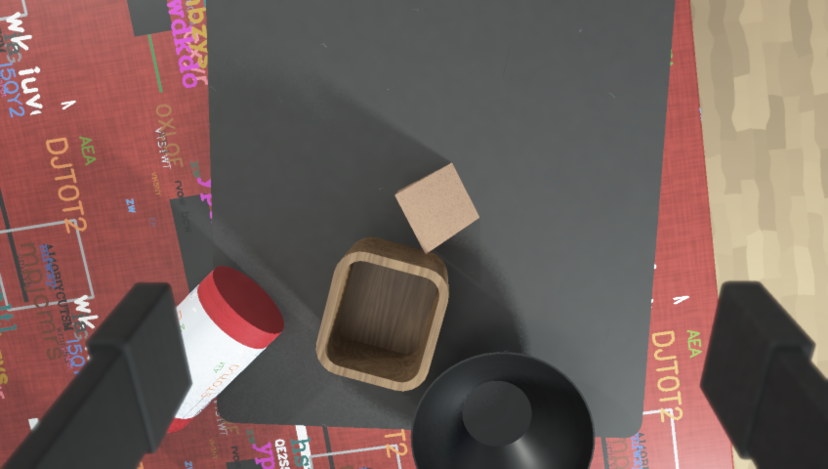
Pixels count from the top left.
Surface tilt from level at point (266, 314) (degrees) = 90
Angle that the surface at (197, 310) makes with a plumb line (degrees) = 55
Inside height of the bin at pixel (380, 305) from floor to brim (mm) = 54
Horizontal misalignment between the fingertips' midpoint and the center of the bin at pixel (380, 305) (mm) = 86
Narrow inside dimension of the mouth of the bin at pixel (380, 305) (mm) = 61
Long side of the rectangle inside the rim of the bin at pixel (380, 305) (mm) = 70
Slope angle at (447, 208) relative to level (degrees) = 44
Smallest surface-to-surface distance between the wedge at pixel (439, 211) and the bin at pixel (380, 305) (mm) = 5
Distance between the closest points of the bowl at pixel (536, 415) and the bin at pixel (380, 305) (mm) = 9
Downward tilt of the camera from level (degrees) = 81
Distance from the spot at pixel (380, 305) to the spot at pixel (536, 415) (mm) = 138
